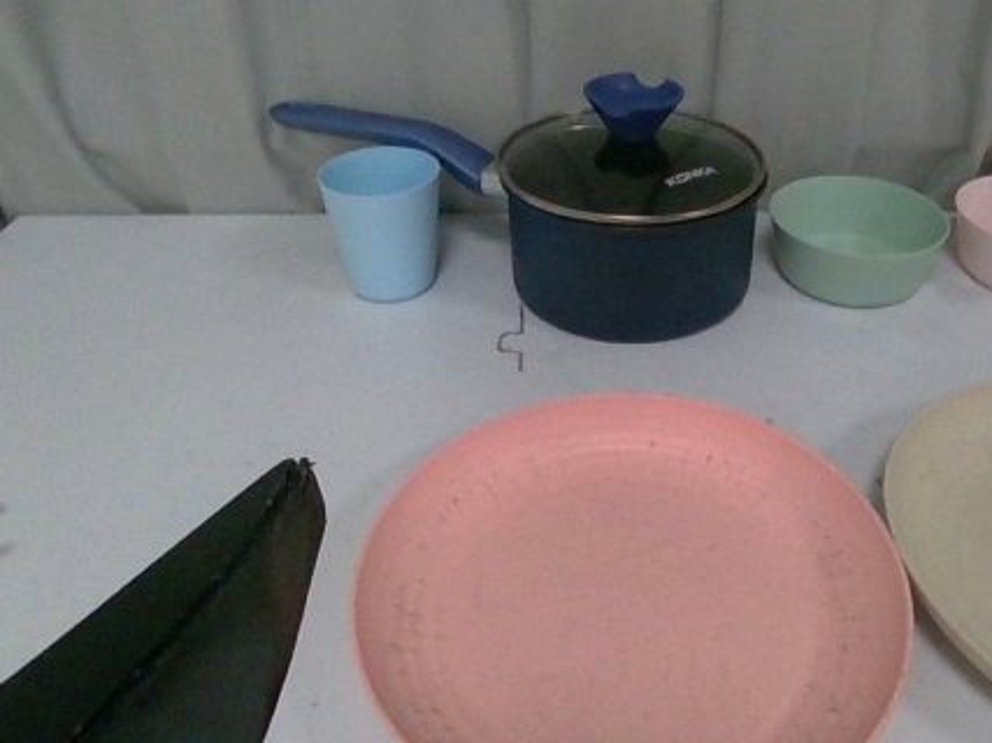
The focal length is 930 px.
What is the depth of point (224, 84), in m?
0.64
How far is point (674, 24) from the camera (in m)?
0.63
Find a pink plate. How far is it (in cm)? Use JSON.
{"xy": [628, 623], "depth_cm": 39.5}
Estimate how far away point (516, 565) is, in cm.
42.0
